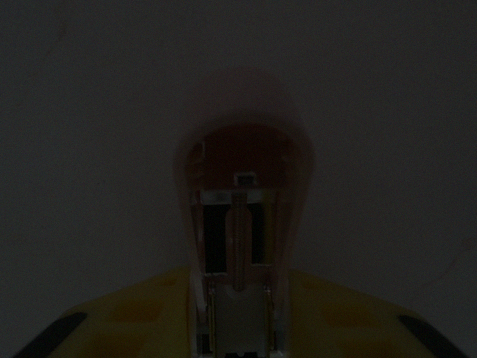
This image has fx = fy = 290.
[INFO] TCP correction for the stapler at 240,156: 0.1 centimetres left, then 4.8 centimetres up
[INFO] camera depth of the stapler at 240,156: 6.4 centimetres
